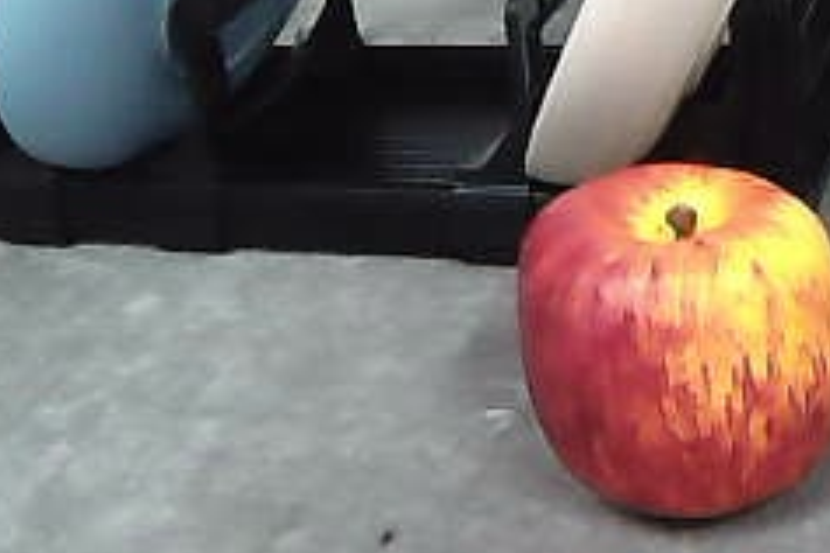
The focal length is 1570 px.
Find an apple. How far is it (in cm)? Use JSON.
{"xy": [684, 320], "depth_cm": 30.4}
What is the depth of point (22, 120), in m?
0.429
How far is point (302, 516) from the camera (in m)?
0.359
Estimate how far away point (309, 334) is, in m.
0.427
